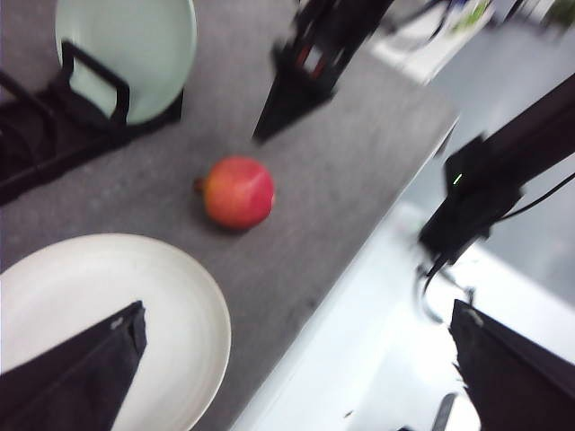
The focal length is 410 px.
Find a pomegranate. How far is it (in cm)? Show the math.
Pixel: (236, 189)
Edge pixels: (205, 209), (270, 176)
Apparent span = √((270 − 205)² + (209 − 176)²) = 73 px
Physical span ≈ 8.1 cm
Depth = focal length × physical span / apparent span = 410 × 8.1 / 73 = 45.5 cm
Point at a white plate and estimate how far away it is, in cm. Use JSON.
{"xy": [78, 280], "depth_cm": 37.6}
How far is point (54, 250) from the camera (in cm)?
37.1
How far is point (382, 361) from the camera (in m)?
0.42
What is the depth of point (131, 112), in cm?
49.1
